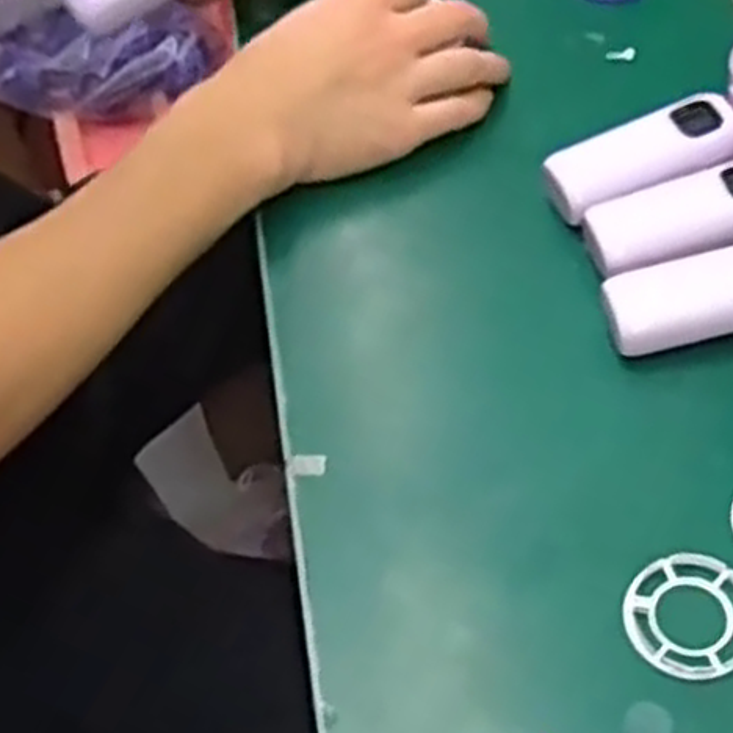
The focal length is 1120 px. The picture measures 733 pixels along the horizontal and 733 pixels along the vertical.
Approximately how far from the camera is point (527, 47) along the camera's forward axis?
664mm

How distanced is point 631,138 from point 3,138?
0.97 meters

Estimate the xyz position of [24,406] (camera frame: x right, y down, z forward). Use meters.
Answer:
(-0.145, 0.018, 0.490)

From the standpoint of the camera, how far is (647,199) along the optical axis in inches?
21.52

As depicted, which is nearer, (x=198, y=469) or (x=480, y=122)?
(x=480, y=122)

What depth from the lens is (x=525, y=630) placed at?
434mm

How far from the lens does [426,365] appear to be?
521mm

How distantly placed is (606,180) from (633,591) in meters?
0.22

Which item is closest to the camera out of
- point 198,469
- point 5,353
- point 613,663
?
point 613,663

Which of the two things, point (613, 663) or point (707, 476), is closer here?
point (613, 663)

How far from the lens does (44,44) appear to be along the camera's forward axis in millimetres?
1127

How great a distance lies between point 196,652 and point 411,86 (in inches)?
14.64

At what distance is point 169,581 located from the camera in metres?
0.70

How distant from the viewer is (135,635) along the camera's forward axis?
69.7cm

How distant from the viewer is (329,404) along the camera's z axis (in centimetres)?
50.8

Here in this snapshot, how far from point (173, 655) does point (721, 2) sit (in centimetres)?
52.1

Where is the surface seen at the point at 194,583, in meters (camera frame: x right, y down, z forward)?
(-0.108, 0.138, 0.711)

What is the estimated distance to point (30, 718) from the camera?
66.7 cm

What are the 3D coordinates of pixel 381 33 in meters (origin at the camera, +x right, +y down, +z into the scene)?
(0.008, -0.166, 0.578)

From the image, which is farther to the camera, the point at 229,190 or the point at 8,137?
the point at 8,137

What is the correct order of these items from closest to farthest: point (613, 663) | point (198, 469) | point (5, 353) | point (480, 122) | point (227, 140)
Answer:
1. point (613, 663)
2. point (5, 353)
3. point (227, 140)
4. point (480, 122)
5. point (198, 469)

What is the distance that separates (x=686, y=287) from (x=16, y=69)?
83.2cm

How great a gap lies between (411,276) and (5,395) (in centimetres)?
19.7
